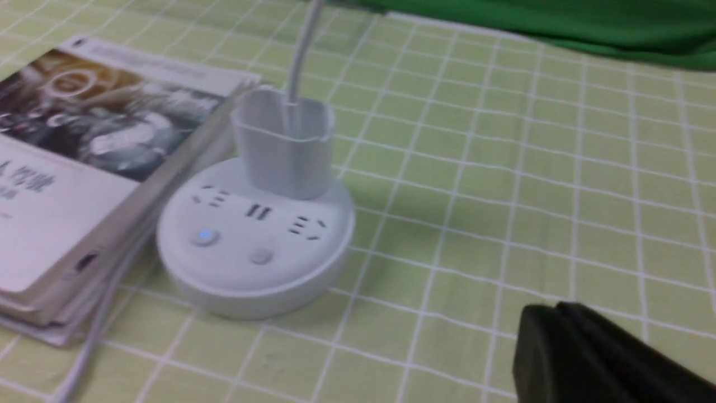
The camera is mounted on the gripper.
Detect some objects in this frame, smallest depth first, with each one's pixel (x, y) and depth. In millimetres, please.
1. white round power strip: [233, 248], 330 mm
2. white plug: [295, 164], 337 mm
3. book: [95, 133], 388 mm

